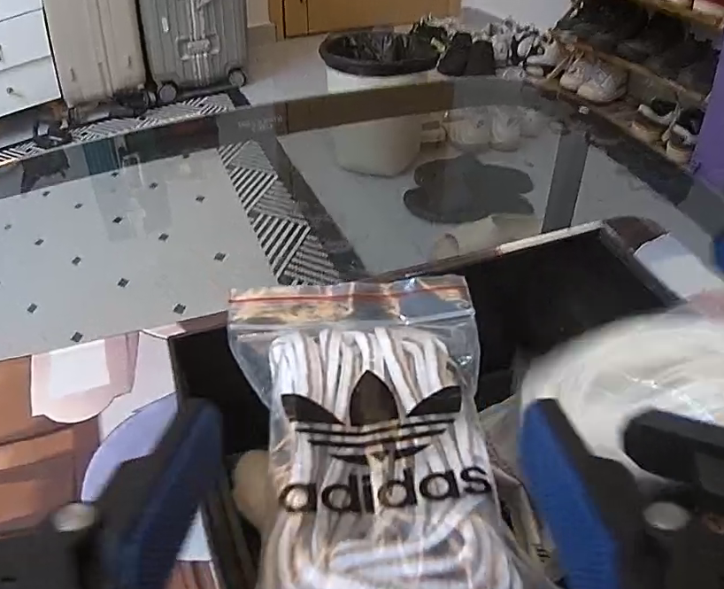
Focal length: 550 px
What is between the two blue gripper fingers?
It is a clear zip bag of white laces with an adidas logo.
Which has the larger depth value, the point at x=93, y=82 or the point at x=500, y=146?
The point at x=93, y=82.
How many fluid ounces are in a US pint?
16 fluid ounces
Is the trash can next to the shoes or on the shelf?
Next
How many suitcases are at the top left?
Two suitcases
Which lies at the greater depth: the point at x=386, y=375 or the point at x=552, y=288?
The point at x=552, y=288.
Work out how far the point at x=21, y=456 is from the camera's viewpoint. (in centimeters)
20.8 centimeters.
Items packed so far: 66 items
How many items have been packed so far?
66 items
